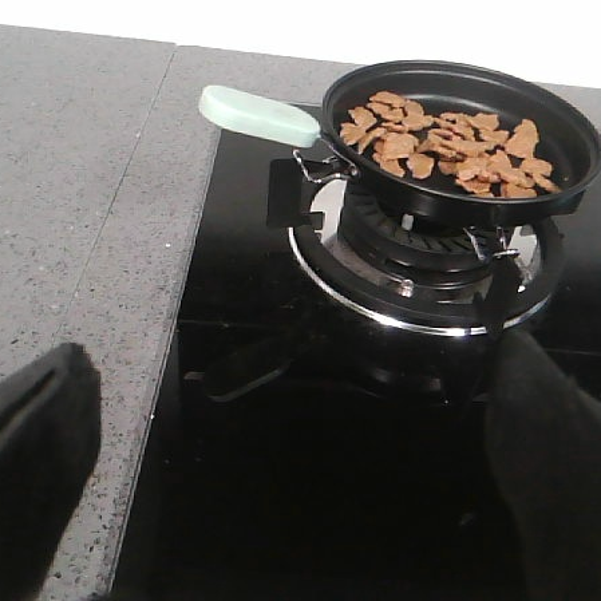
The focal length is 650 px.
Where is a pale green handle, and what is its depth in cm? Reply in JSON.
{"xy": [238, 111], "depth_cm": 31.1}
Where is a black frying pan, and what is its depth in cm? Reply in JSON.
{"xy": [443, 86], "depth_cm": 45.3}
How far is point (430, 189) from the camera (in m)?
0.327
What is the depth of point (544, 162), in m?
0.400
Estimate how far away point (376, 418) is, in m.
0.326
